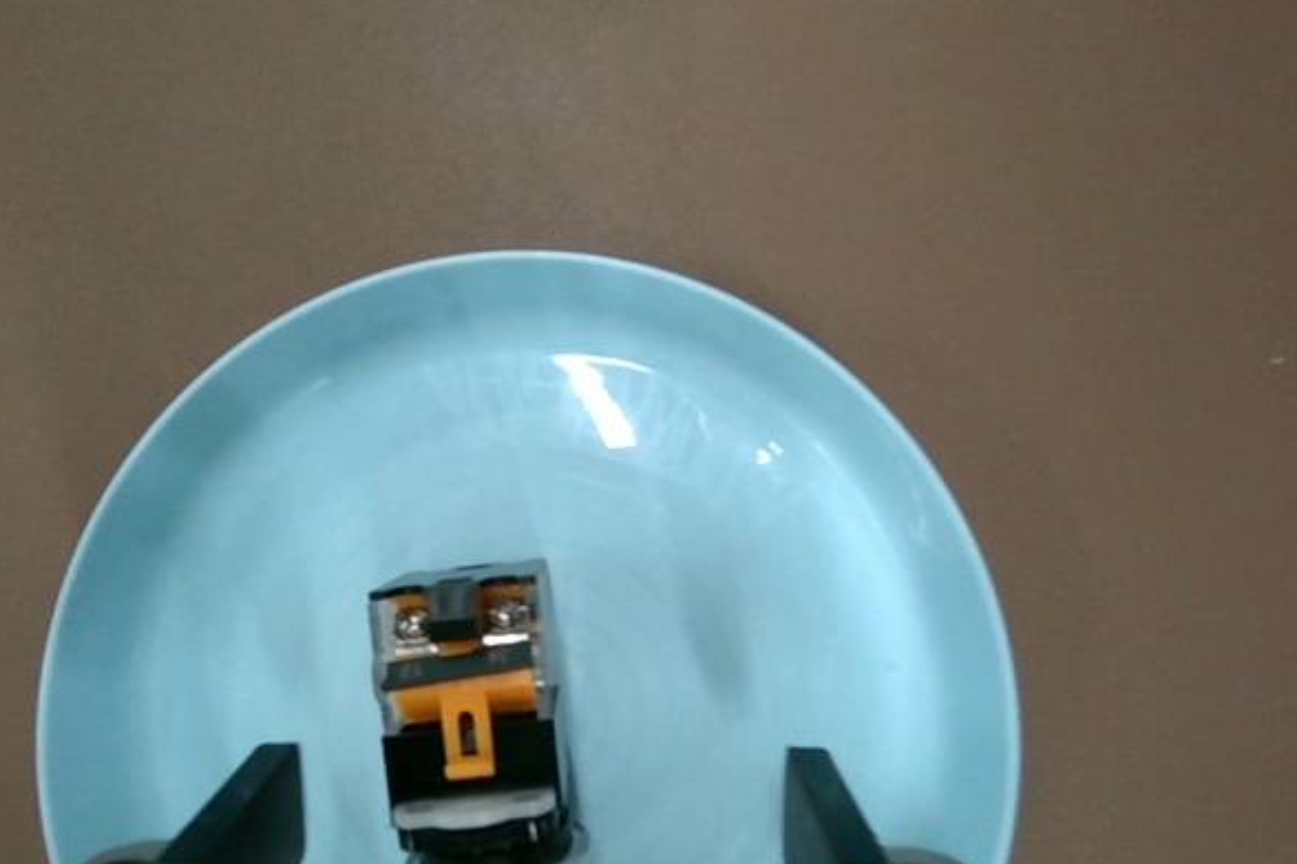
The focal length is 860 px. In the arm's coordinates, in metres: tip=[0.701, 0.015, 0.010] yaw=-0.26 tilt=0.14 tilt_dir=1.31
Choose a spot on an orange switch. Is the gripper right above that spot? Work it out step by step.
Orange switch: pixel (469, 763)
Where the gripper would land: (543, 797)
Error right in the image ≈ -0.012 m
Error up in the image ≈ 0.012 m
Image right, in the arm's axes = (cos(yaw), sin(yaw)) = (cos(-0.26), sin(-0.26)) = (0.966, -0.257)
Image up, in the arm's axes = (-sin(yaw), cos(yaw)) = (0.257, 0.966)
Move = error right × image right + error up × image up = -0.012 × (0.966, -0.257) + 0.012 × (0.257, 0.966) = (-0.009, 0.015) m
Goal = tip + move = (0.701, 0.015) + (-0.009, 0.015) = (0.692, 0.030) m
Length of the move = √((-0.009)² + 0.015²) = 0.017 m
Lined up (within 0.02 m)? 0.017 < 0.02, so yes
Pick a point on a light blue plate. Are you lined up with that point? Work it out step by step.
Light blue plate: pixel (812, 553)
Where the gripper would land: (543, 797)
Error right in the image ≈ 0.055 m
Error up in the image ≈ 0.046 m
Image right, in the arm's axes = (cos(yaw), sin(yaw)) = (cos(-0.26), sin(-0.26)) = (0.966, -0.257)
Image up, in the arm's axes = (-sin(yaw), cos(yaw)) = (0.257, 0.966)
Move = error right × image right + error up × image up = 0.055 × (0.966, -0.257) + 0.046 × (0.257, 0.966) = (0.065, 0.030) m
Goal = tip + move = (0.701, 0.015) + (0.065, 0.030) = (0.766, 0.045) m
Length of the move = √(0.065² + 0.030²) = 0.072 m
Lined up (within 0.02 m)? 0.072 ≥ 0.02, so no
